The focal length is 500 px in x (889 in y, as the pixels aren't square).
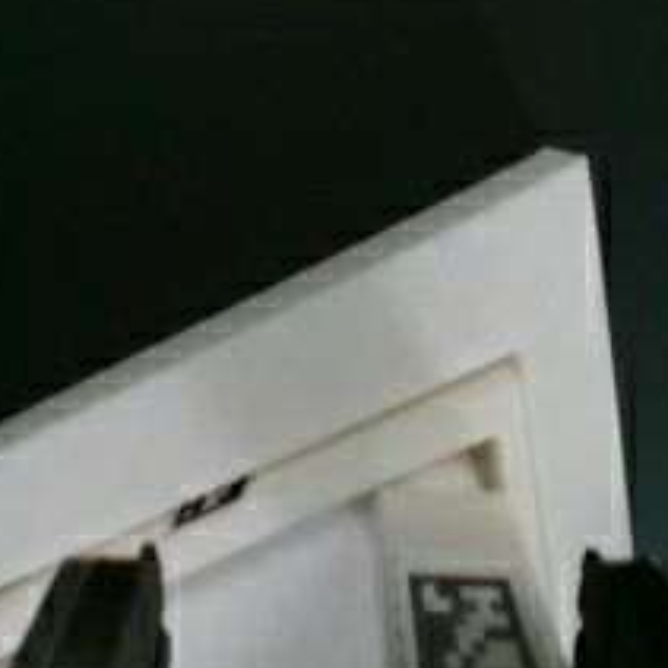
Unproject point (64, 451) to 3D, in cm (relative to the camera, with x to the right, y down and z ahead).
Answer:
(-6.7, 1.6, 12.6)

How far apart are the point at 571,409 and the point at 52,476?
126 mm

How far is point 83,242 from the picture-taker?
147 mm

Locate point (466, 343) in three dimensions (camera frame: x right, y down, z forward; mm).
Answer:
(31, 1, 115)

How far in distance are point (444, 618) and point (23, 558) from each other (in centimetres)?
10.7

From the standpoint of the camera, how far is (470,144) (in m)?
0.14

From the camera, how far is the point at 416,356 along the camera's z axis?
0.12 metres

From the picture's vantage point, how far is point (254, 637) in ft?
0.52

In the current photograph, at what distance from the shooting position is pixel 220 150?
5.55 inches

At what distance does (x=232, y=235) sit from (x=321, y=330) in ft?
0.13

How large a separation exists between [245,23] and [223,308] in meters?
0.04

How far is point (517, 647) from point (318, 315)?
0.06 meters

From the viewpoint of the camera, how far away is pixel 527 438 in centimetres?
11.7

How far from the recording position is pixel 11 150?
0.476ft

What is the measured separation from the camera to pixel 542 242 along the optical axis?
111mm

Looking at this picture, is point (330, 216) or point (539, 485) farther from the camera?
point (330, 216)

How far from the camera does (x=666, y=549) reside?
14.8 centimetres

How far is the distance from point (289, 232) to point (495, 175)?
5.7 centimetres

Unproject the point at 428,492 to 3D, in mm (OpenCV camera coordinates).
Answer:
(24, 22, 124)

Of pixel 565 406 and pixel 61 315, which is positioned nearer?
pixel 565 406

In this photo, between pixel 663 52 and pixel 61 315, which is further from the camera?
pixel 61 315
